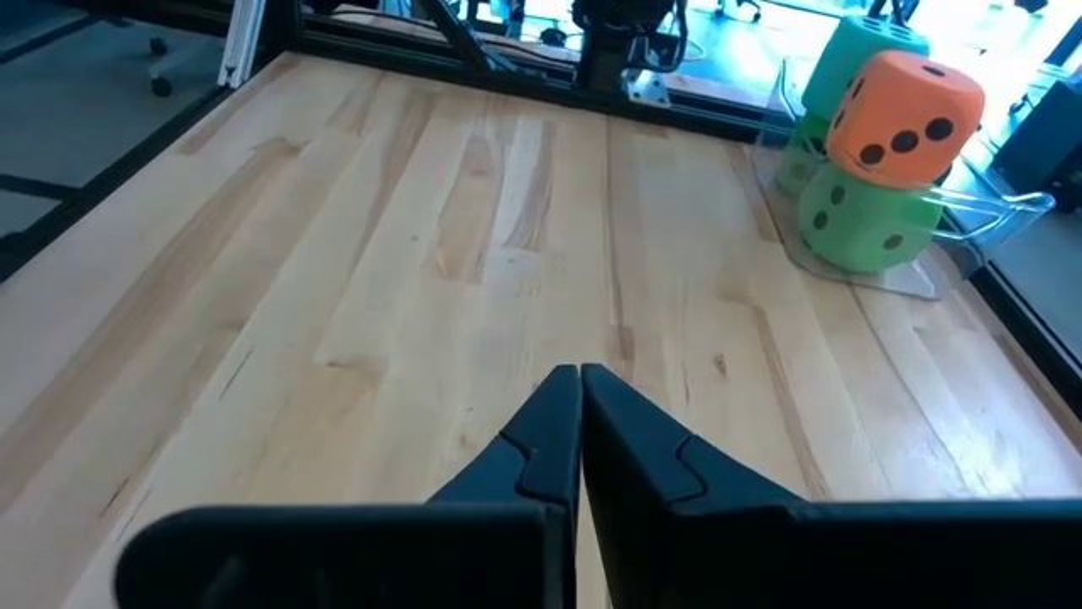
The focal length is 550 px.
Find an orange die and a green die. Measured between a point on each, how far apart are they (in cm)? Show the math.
Orange die: at (907, 119), depth ≈ 40.5 cm
Green die: at (866, 222), depth ≈ 45.6 cm
Offset across the image ≈ 6.9 cm
Depth offset = 45.6 − 40.5 = 5.1 cm
Total distance = √(offset across the image² + depth offset²) = √(6.9² + 5.1²) = 8.6 cm
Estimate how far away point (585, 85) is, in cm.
63.7
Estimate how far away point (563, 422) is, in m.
0.08
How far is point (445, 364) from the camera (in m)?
0.34
